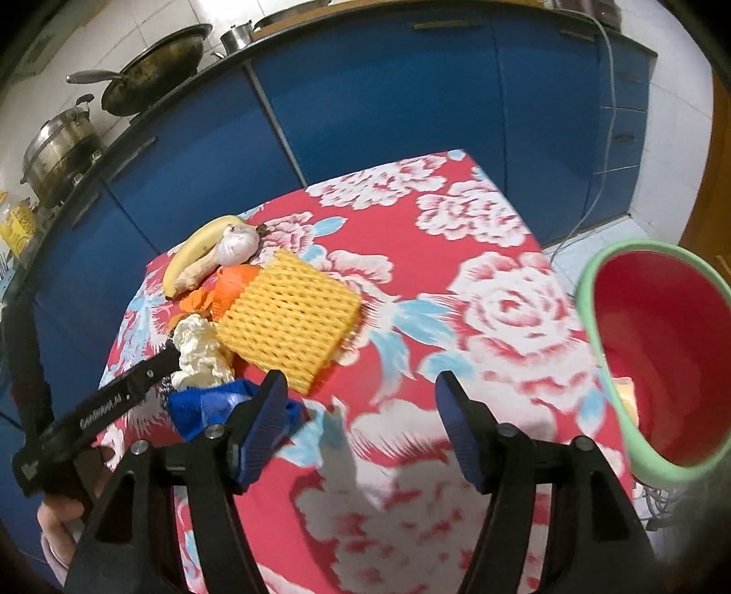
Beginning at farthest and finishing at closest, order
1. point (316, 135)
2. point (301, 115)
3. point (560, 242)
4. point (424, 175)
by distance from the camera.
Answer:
point (560, 242)
point (316, 135)
point (301, 115)
point (424, 175)

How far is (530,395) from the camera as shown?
0.13m

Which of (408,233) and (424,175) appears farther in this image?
(424,175)

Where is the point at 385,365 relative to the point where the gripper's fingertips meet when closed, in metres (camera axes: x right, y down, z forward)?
(0.012, 0.004, 0.046)

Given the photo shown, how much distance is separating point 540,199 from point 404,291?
710 mm

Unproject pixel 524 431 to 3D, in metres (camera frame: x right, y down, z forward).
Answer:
(0.087, 0.070, 0.124)

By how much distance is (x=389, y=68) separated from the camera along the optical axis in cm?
36.9

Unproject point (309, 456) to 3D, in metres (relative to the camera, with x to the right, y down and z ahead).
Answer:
(-0.033, 0.093, 0.150)

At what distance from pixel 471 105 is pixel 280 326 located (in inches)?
22.19

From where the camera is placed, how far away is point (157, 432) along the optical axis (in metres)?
0.19

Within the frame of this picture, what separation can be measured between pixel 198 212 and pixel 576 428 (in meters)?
0.65

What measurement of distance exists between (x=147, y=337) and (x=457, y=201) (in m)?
0.40

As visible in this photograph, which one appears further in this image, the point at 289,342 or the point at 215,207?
the point at 215,207

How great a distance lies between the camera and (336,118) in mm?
429

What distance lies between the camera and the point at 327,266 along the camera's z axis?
0.25 meters

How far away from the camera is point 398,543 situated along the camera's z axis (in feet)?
0.35

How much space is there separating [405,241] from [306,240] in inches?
4.21

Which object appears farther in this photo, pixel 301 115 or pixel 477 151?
pixel 477 151

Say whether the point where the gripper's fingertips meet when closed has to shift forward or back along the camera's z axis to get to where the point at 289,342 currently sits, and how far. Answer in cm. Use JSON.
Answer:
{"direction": "forward", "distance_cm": 4.3}

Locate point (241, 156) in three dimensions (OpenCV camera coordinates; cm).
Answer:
(-23.0, -27.3, 43.7)

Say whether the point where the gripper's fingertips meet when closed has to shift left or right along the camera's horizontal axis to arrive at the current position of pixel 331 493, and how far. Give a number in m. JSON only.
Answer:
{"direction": "left", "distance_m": 0.019}

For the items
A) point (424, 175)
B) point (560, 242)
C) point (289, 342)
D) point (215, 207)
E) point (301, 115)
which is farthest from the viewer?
point (560, 242)

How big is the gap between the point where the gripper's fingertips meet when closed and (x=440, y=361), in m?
0.06

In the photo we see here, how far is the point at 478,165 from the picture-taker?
0.55 metres

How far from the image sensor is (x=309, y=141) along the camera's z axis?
452 mm

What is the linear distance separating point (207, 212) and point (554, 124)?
84.3 cm

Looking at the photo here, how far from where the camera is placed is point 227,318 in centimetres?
17.5
